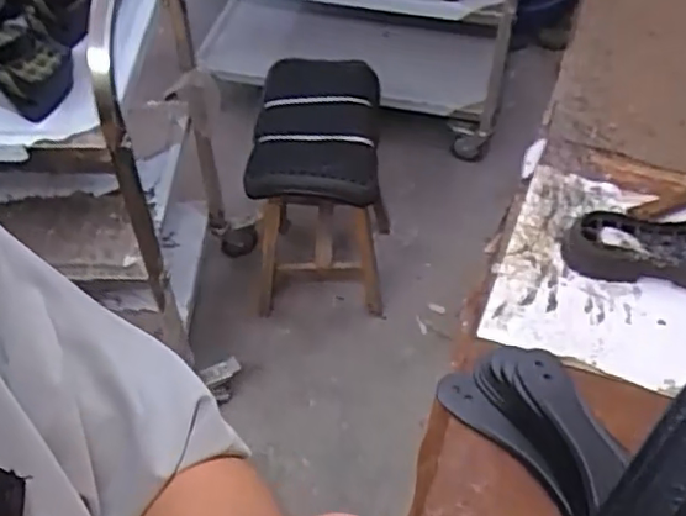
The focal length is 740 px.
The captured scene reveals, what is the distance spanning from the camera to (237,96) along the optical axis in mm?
2199

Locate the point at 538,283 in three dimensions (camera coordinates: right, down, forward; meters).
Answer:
(0.233, 0.030, 0.882)

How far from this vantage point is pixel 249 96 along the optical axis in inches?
85.99

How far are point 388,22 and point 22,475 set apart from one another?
1970 mm

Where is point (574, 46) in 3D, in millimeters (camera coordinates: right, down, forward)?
(371, -339, 1200)

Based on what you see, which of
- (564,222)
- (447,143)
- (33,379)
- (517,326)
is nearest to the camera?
(33,379)

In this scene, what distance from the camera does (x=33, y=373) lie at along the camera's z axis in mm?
284

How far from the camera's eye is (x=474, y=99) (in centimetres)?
195.6

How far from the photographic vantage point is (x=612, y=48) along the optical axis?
1.15 m

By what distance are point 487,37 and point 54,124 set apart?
137.5cm

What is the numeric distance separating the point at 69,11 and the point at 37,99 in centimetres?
14.4

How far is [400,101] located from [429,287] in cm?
54.2

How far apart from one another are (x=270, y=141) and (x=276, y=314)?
20.36 inches

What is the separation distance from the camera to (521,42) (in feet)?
7.59

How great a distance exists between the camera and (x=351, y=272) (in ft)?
5.43

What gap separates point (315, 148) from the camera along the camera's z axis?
1413 mm

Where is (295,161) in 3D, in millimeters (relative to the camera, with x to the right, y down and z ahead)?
(-88, -180, 1392)

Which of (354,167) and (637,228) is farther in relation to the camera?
(354,167)

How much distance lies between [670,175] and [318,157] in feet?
2.12

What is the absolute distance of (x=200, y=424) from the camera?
35.4cm

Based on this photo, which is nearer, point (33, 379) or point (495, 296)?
point (33, 379)

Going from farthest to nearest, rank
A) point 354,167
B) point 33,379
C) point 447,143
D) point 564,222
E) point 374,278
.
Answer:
1. point 447,143
2. point 374,278
3. point 354,167
4. point 564,222
5. point 33,379

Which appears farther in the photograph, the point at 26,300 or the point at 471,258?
the point at 471,258
